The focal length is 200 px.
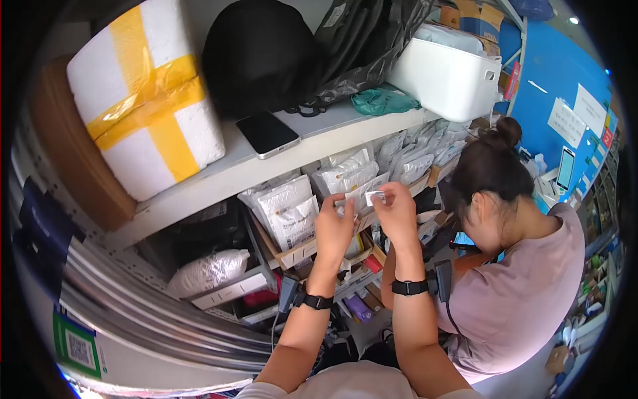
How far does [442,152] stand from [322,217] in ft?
1.39

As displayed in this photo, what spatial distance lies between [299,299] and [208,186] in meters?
0.24

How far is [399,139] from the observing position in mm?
533

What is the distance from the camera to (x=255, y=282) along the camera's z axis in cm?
39.9

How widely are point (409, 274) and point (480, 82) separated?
38.7 cm

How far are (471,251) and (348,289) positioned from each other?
956 mm

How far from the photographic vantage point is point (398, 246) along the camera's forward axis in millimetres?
317

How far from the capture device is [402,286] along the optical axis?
11.85 inches

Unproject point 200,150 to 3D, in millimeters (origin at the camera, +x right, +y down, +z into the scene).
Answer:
(-175, -67, 258)

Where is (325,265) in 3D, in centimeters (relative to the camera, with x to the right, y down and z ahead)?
(0.9, 12.2, 34.5)

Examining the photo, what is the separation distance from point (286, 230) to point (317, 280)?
12.1cm

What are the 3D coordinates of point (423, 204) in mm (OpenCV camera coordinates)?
(417, 36, 752)

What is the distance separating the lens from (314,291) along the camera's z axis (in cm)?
33.6

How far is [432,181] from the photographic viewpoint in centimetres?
58.4

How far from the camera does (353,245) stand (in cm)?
72.3

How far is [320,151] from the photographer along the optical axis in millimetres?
336

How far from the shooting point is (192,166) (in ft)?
0.86

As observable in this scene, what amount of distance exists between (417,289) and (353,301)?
1.11 m
